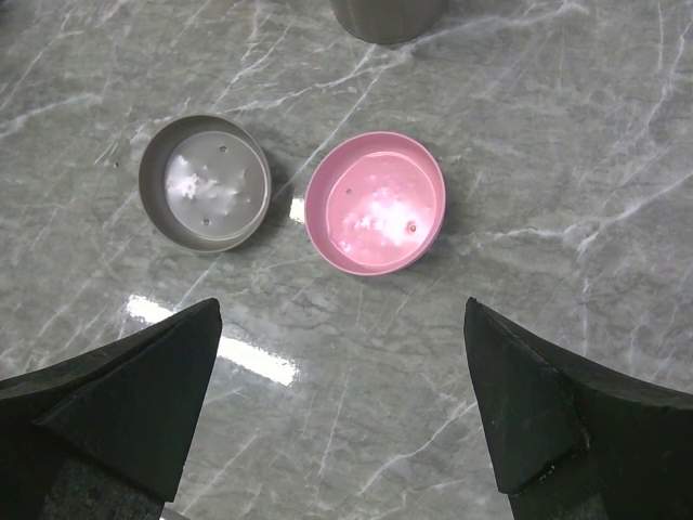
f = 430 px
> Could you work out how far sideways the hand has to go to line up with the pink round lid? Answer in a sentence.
The TCP must translate sideways to align with the pink round lid, by 0.8 in to the right.
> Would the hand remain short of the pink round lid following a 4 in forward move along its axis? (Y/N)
Y
